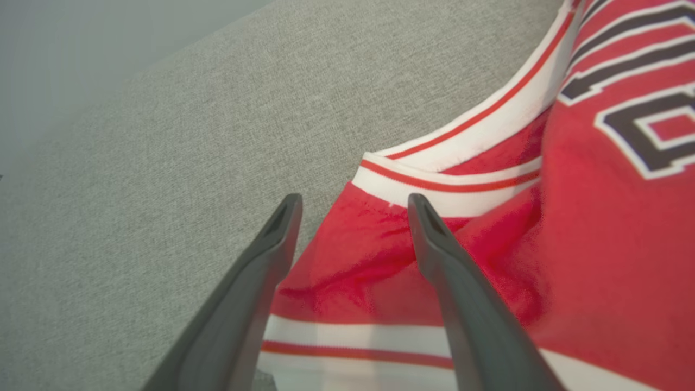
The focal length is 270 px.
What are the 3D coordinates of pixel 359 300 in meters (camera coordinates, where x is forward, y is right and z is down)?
(0.104, 0.005, 0.044)

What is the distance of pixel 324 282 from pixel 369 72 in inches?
4.76

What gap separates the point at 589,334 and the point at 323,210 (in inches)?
4.17

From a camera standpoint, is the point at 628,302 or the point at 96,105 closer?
the point at 628,302

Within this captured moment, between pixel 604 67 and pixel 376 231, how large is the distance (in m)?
0.101

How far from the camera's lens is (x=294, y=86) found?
0.550 ft

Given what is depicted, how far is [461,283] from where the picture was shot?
0.225ft

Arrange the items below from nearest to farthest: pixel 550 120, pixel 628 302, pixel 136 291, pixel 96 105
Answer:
pixel 628 302
pixel 550 120
pixel 136 291
pixel 96 105

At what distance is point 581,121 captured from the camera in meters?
0.084

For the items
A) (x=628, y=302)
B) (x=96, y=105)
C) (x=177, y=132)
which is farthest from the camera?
(x=96, y=105)

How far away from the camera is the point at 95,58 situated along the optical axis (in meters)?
0.356

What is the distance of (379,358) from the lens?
99mm

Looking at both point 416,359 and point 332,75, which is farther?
point 332,75

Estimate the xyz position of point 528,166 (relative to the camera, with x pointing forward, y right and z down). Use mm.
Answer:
(114, 79, -9)

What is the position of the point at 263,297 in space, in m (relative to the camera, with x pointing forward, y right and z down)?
(0.070, -0.022, 0.029)

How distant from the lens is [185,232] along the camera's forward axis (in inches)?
5.76

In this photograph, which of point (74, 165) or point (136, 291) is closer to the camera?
point (136, 291)

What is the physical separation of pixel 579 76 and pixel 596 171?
4.0 cm

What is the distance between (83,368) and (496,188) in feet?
0.758

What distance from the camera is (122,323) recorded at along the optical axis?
0.137 metres

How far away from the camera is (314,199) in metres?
0.135

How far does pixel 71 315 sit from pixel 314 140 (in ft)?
0.581

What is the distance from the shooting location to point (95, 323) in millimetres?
141
